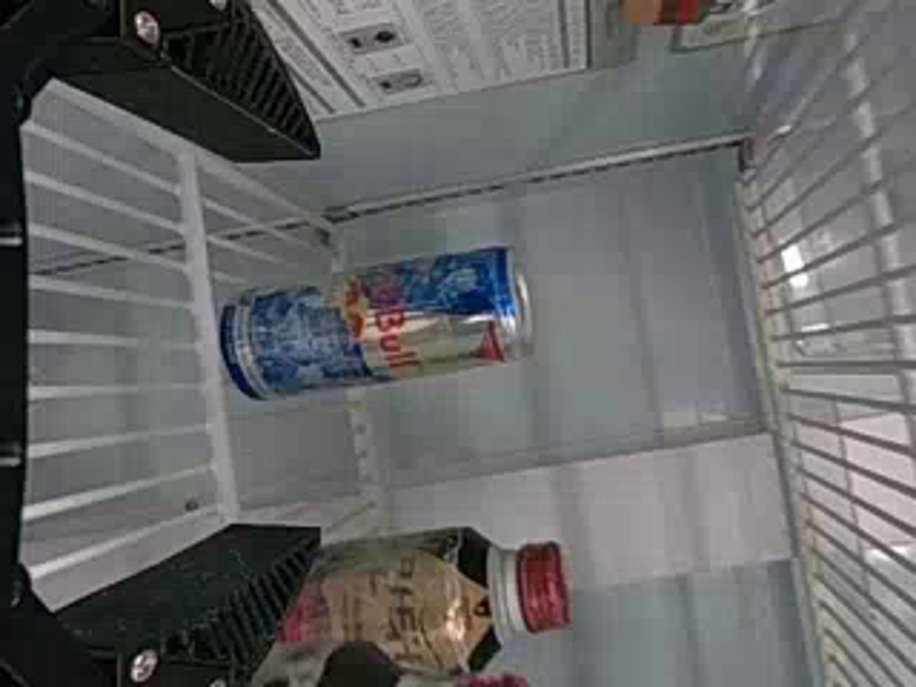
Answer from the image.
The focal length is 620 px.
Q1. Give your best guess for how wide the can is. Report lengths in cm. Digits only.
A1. 4.9

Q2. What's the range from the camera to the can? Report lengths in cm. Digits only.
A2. 26.2

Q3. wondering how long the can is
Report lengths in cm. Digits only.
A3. 13.3

